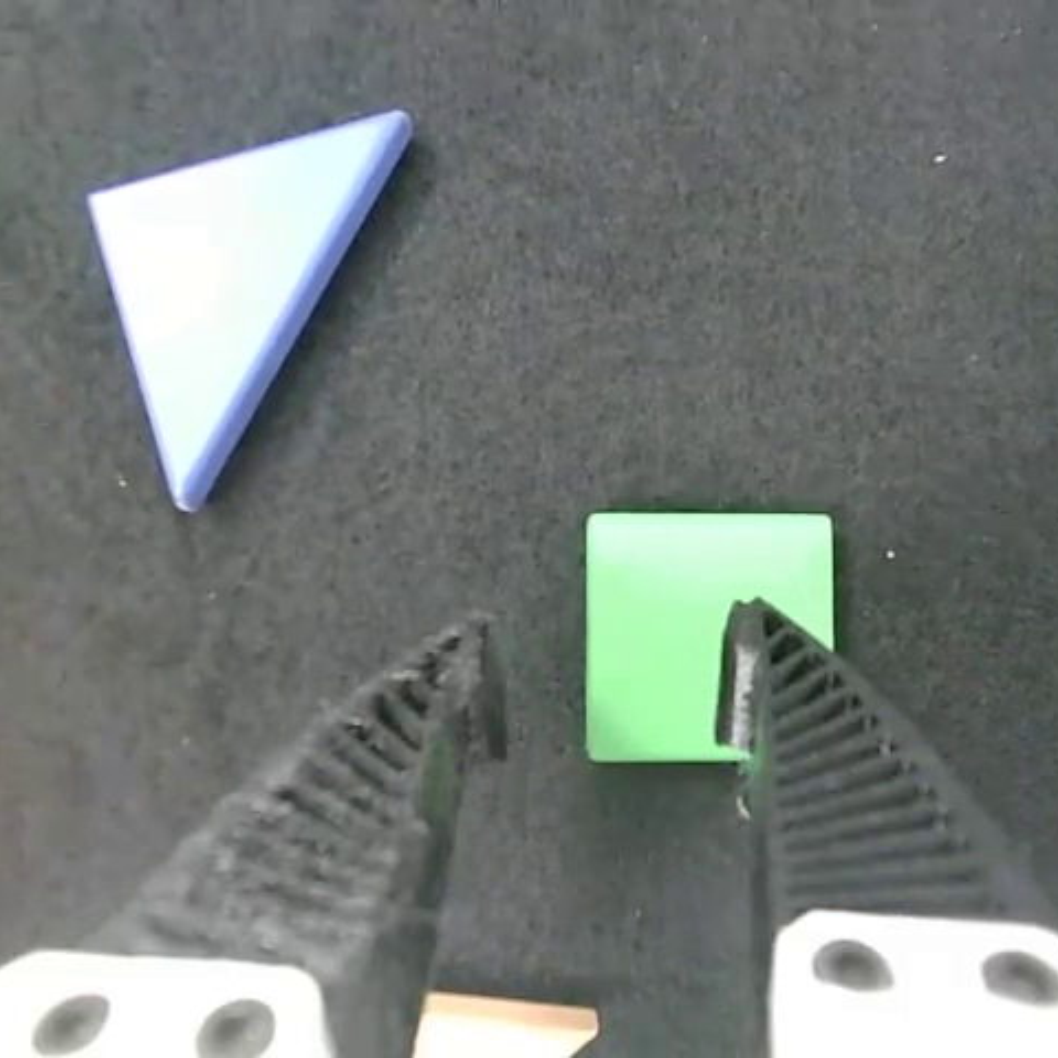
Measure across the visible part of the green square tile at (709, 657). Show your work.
Real size ≈ 3.6 cm
Endpoints: (709, 512), (709, 761)
Size in pixels = 761 - 512 = 249 px
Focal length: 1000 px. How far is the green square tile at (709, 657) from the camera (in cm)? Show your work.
Distance = focal length · real size / size in pixels = 1000 · 3.6 / 249 = 14.5 cm
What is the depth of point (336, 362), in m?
0.154
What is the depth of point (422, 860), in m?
0.093
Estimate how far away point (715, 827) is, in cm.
14.8
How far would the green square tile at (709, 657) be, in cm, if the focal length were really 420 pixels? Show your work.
Distance = focal length · real size / size in pixels = 420 · 3.6 / 249 = 6.1 cm
